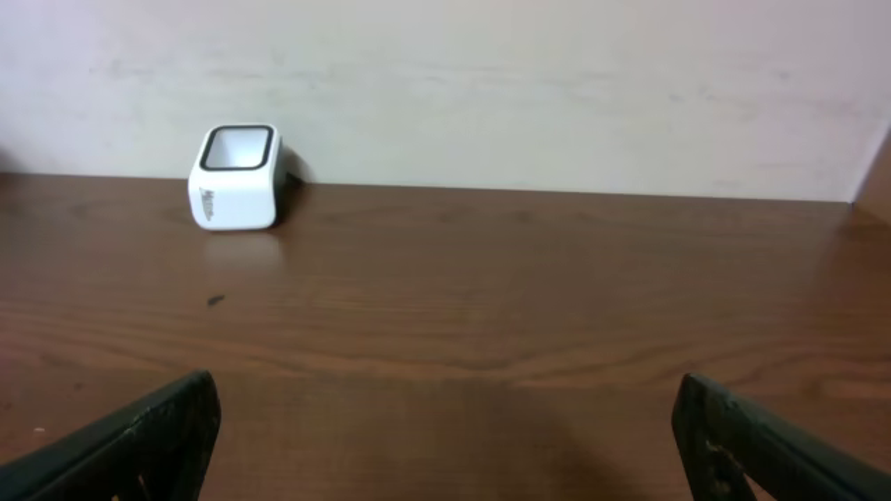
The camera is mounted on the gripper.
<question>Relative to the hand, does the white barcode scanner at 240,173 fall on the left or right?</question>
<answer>left</answer>
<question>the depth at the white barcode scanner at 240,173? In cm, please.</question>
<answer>47.4</answer>
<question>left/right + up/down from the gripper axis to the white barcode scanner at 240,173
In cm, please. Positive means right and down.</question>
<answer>-21.5, 5.3</answer>
